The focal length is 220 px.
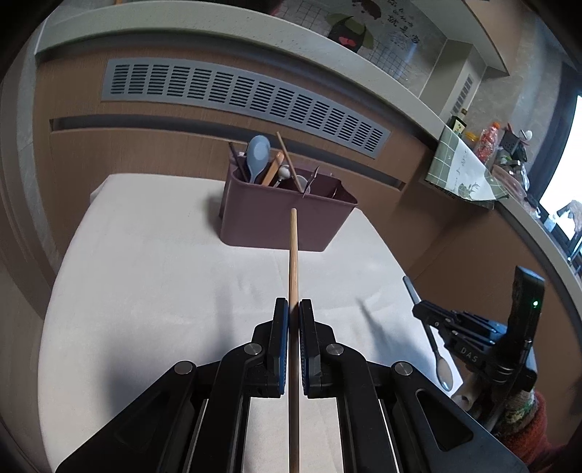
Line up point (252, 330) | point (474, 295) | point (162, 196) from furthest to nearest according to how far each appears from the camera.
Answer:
point (474, 295)
point (162, 196)
point (252, 330)

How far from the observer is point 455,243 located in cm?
74.0

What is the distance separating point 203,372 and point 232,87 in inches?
15.19

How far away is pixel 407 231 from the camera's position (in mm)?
718

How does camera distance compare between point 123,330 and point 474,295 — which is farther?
point 474,295

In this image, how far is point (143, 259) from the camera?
0.23 metres

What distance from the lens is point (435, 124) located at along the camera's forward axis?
0.40 m

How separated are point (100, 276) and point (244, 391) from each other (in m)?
0.24

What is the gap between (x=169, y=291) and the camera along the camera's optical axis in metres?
0.22

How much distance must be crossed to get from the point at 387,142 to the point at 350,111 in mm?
130

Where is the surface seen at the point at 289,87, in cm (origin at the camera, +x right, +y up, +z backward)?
(-0.4, 27.4, -31.8)

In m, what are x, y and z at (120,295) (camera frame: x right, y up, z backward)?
(-0.186, -0.054, -0.188)

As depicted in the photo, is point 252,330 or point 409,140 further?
point 409,140

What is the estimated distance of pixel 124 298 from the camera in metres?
0.19

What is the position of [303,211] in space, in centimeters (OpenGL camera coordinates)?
(1.5, 4.5, -29.5)

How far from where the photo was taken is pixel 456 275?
72.5 centimetres

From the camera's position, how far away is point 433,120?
1.295 ft

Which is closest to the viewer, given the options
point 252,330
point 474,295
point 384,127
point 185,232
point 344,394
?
point 344,394

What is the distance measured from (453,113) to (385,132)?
0.84 m

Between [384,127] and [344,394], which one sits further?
[384,127]

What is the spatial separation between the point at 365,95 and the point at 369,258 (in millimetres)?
331

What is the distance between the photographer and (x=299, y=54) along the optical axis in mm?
258

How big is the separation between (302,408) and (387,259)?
0.35 metres
